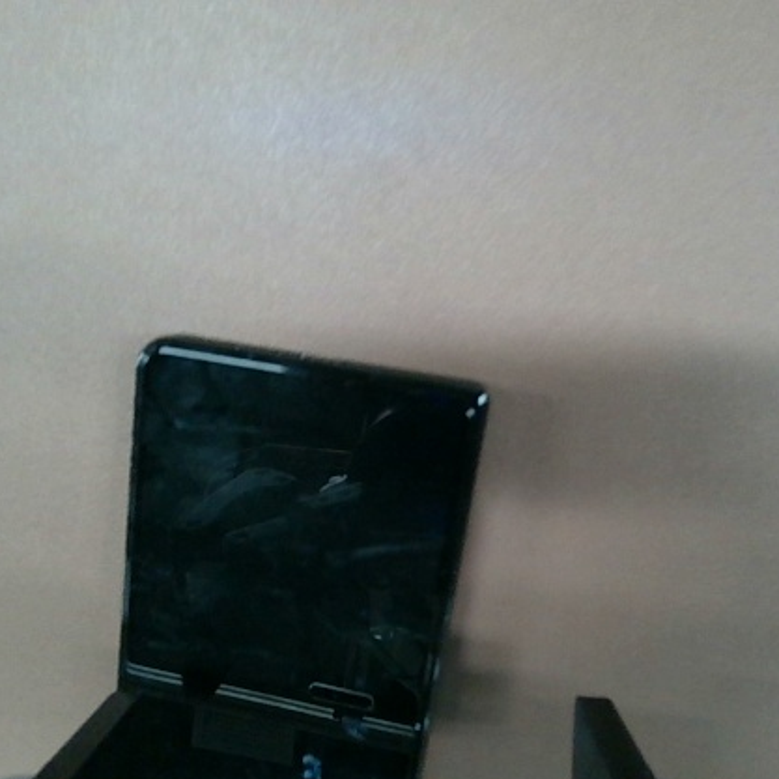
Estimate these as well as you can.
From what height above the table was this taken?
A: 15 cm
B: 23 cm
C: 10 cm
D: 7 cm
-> A: 15 cm
